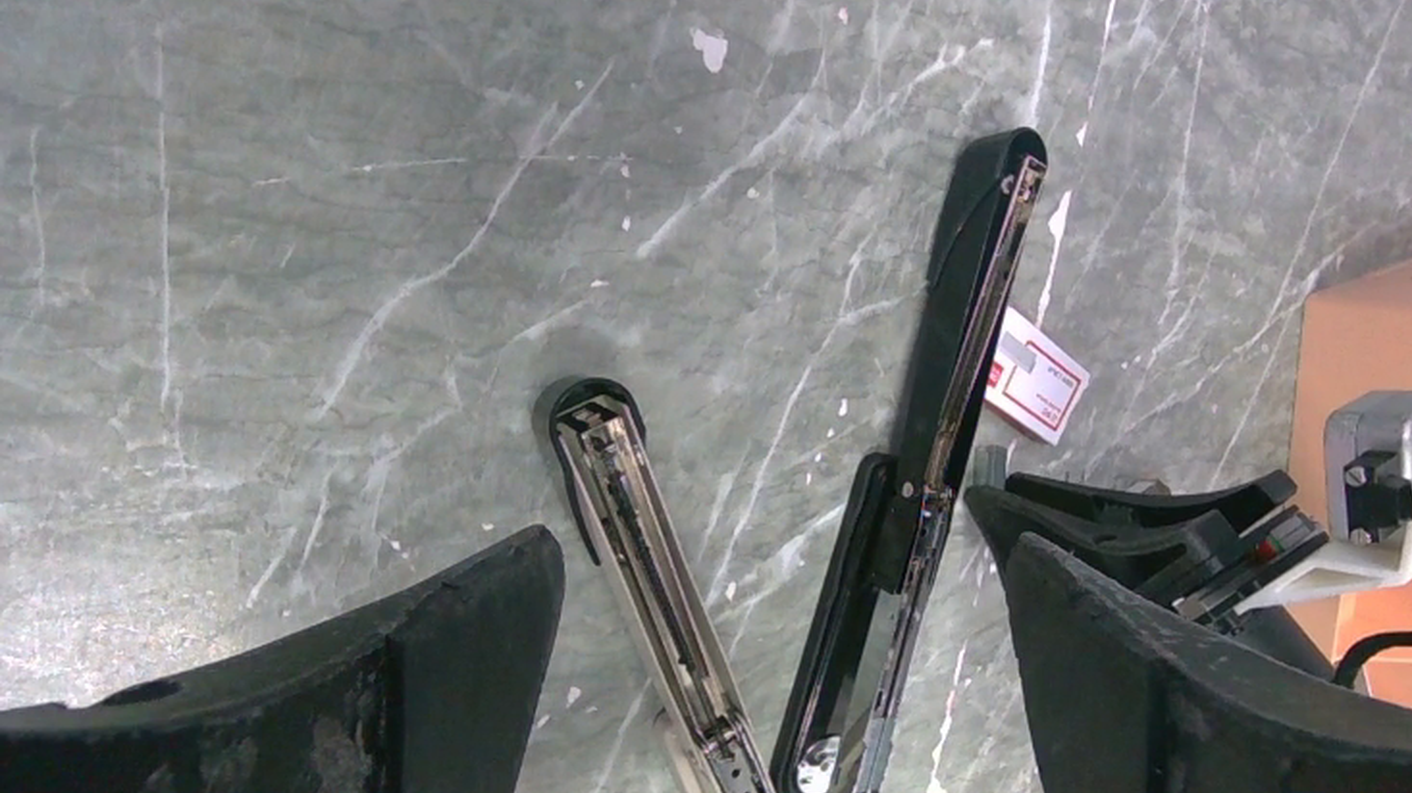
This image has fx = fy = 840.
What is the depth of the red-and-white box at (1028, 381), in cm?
37.3
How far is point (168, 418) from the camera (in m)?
0.209
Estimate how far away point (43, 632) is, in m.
0.206
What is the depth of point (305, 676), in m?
0.079
